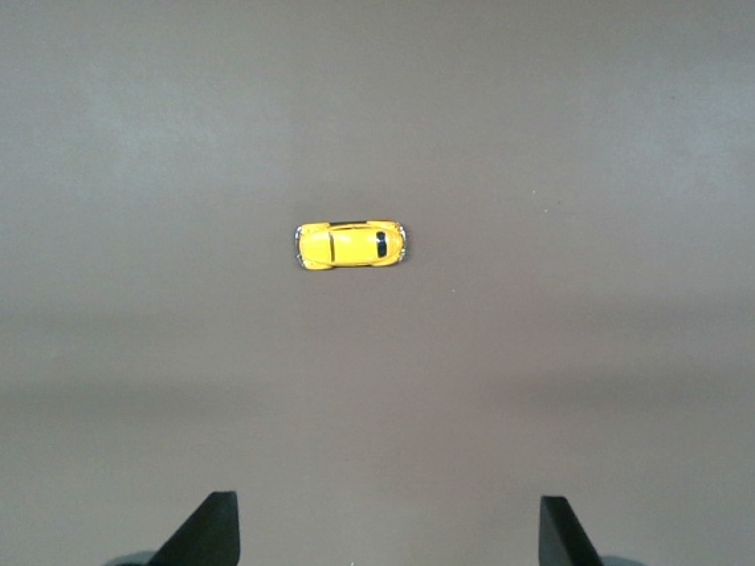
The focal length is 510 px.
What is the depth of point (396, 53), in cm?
50.1
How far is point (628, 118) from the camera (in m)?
0.517
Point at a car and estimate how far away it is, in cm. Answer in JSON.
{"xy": [346, 244], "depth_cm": 50.8}
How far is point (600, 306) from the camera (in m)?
0.560
